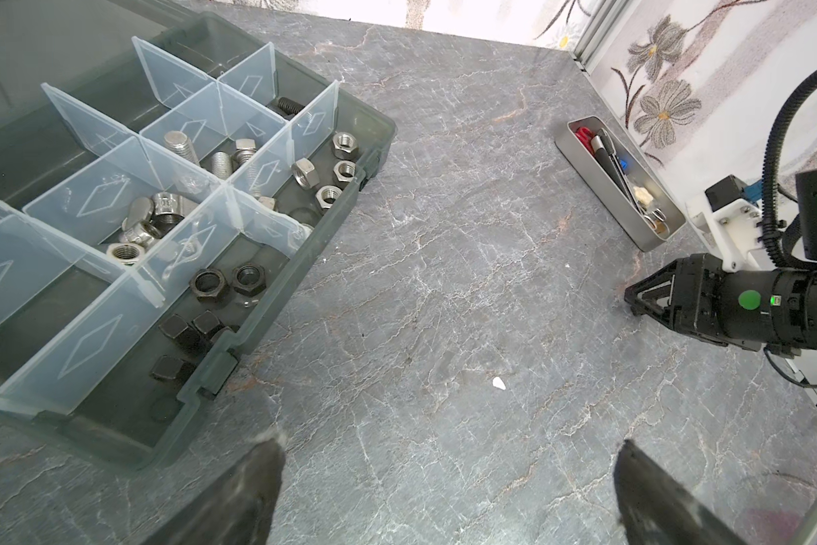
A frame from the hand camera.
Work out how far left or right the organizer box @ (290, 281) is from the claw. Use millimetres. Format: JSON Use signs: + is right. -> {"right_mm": -107}
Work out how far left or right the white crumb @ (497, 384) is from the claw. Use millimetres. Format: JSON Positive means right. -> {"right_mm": 46}
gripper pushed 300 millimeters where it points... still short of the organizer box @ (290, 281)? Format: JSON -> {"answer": false}
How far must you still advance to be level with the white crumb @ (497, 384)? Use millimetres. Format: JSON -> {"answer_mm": 156}
